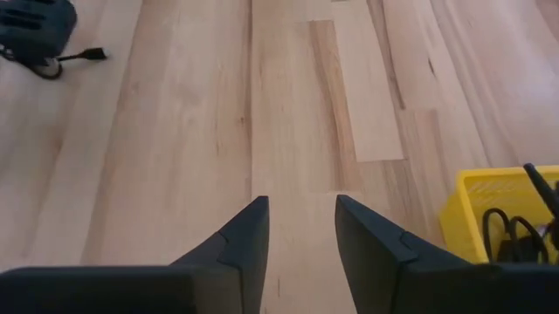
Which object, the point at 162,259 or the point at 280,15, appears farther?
the point at 280,15

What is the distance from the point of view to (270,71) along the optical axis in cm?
29.5

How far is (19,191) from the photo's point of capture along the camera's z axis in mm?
256

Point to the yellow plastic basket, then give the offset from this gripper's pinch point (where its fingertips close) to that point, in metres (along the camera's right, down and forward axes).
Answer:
(502, 218), offset (0.161, 0.027, 0.105)

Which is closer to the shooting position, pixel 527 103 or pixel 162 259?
pixel 162 259

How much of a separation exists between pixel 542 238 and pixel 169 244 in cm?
28.0

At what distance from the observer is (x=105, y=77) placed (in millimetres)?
304

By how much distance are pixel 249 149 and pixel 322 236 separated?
100mm

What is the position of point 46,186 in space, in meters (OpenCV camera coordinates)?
(-0.210, 0.025, 0.256)

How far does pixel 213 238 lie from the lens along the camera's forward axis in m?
0.07

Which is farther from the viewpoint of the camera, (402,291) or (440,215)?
(440,215)

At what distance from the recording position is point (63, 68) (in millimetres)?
313

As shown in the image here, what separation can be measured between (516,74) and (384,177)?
0.18 meters

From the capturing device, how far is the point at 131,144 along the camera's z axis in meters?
0.27

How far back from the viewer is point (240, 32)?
12.58 inches

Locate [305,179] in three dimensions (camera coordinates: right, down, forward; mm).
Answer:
(24, 18, 246)

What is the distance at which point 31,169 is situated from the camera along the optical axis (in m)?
0.26

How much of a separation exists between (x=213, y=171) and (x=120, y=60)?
17.9cm
